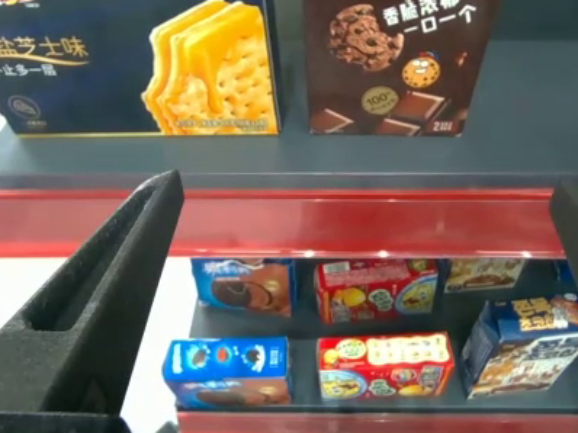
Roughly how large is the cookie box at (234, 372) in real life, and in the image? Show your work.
Actual span ~ 13.9 cm
Edge pixels: (163, 374), (288, 371)
Span in the image = sqrt((288 - 163)**2 + (374 - 371)**2) = 125 px
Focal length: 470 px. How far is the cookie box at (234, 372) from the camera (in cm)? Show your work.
Depth = focal length * actual span / span in the image = 470 * 13.9 / 125 = 52.3 cm
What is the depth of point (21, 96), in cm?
27.5
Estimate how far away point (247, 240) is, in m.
0.284
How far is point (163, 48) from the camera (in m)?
0.252
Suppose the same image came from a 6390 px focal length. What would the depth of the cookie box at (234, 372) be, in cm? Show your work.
Depth = focal length * actual span / span in the image = 6390 * 13.9 / 125 = 710.6 cm
